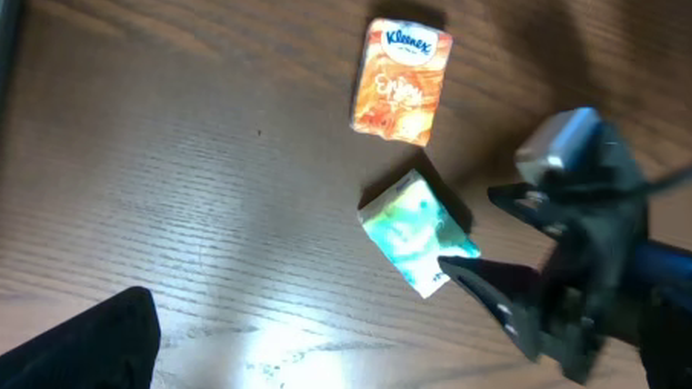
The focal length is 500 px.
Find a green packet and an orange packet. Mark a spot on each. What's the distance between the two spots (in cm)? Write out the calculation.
Green packet: at (412, 227), depth ≈ 33.1 cm
Orange packet: at (409, 48), depth ≈ 31.1 cm
Difference in the image plane ≈ 11.5 cm
Depth difference = 33.1 − 31.1 = 2.0 cm
Straight-line distance = √(difference in the image plane² + depth difference²) = √(11.5² + 2.0²) = 11.7 cm
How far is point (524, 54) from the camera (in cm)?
35.9
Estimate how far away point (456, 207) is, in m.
0.370
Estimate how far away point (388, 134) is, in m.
0.322
